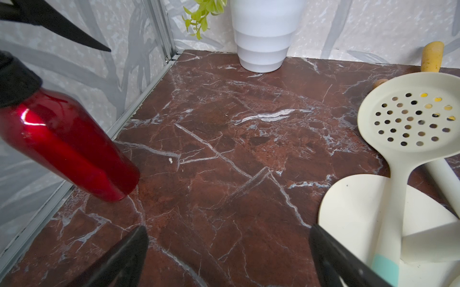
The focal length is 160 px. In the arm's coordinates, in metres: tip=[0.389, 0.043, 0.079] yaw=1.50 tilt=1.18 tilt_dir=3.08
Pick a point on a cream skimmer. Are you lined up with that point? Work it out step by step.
Cream skimmer: pixel (408, 119)
Going straight down, the gripper lands at: (231, 254)
Error right in the picture: about 0.223 m
Error up in the picture: about 0.128 m
Picture right, in the arm's axes = (cos(yaw), sin(yaw)) = (cos(1.50), sin(1.50)) = (0.071, 0.997)
Picture up, in the arm's axes = (-sin(yaw), cos(yaw)) = (-0.997, 0.071)
Move = error right * picture right + error up * picture up = 0.223 * (0.071, 0.997) + 0.128 * (-0.997, 0.071) = (-0.112, 0.231) m
Target = tip + move = (0.389, 0.043) + (-0.112, 0.231) = (0.277, 0.274) m
Distance to move = sqrt((-0.112)^2 + 0.231^2) = 0.257 m
Lined up (within 0.02 m)? 0.257 >= 0.02, so no
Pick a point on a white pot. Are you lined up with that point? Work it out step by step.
White pot: pixel (261, 36)
Going straight down, the gripper lands at: (231, 254)
Error right in the picture: about 0.054 m
Error up in the picture: about 0.269 m
Picture right, in the arm's axes = (cos(yaw), sin(yaw)) = (cos(1.50), sin(1.50)) = (0.071, 0.997)
Picture up, in the arm's axes = (-sin(yaw), cos(yaw)) = (-0.997, 0.071)
Move = error right * picture right + error up * picture up = 0.054 * (0.071, 0.997) + 0.269 * (-0.997, 0.071) = (-0.264, 0.073) m
Target = tip + move = (0.389, 0.043) + (-0.264, 0.073) = (0.125, 0.116) m
Distance to move = sqrt((-0.264)^2 + 0.073^2) = 0.274 m
Lined up (within 0.02 m)? 0.274 >= 0.02, so no
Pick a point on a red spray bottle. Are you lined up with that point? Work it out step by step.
Red spray bottle: pixel (67, 144)
Going straight down, the gripper lands at: (231, 254)
Error right in the picture: about -0.121 m
Error up in the picture: about 0.054 m
Picture right, in the arm's axes = (cos(yaw), sin(yaw)) = (cos(1.50), sin(1.50)) = (0.071, 0.997)
Picture up, in the arm's axes = (-sin(yaw), cos(yaw)) = (-0.997, 0.071)
Move = error right * picture right + error up * picture up = -0.121 * (0.071, 0.997) + 0.054 * (-0.997, 0.071) = (-0.062, -0.117) m
Target = tip + move = (0.389, 0.043) + (-0.062, -0.117) = (0.327, -0.074) m
Distance to move = sqrt((-0.062)^2 + (-0.117)^2) = 0.132 m
Lined up (within 0.02 m)? 0.132 >= 0.02, so no
